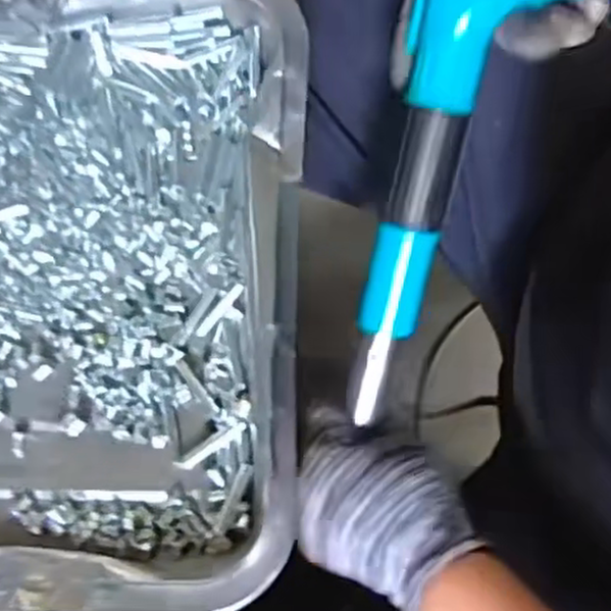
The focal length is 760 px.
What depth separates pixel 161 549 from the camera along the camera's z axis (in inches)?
11.26

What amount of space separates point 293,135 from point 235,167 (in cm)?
2.8

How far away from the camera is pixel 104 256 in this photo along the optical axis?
0.32 m

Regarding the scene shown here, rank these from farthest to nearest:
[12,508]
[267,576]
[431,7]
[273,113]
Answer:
[431,7] → [273,113] → [12,508] → [267,576]

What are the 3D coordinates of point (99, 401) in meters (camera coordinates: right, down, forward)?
(-0.084, 0.039, 0.305)

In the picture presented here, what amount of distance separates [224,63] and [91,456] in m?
0.17

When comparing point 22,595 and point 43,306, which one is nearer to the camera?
point 22,595

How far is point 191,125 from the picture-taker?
0.33 metres

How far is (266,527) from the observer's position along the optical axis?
0.27 metres

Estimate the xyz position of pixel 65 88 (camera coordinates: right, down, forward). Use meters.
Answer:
(-0.105, -0.095, 0.328)

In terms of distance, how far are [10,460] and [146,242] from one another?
0.10 meters

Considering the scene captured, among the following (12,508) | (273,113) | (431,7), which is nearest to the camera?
(12,508)

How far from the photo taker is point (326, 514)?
1.336 feet

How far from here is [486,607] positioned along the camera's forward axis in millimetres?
362

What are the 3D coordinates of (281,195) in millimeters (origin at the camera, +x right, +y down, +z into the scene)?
(-11, -45, 310)

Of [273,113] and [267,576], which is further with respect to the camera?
[273,113]

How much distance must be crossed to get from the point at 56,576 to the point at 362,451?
0.592 ft

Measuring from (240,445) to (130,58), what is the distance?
172mm

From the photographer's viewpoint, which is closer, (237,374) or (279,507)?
(279,507)

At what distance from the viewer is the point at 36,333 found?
31.4 centimetres

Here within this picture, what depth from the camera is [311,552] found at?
1.397 ft

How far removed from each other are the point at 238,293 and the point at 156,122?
0.08 meters

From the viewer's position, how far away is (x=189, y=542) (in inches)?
11.31
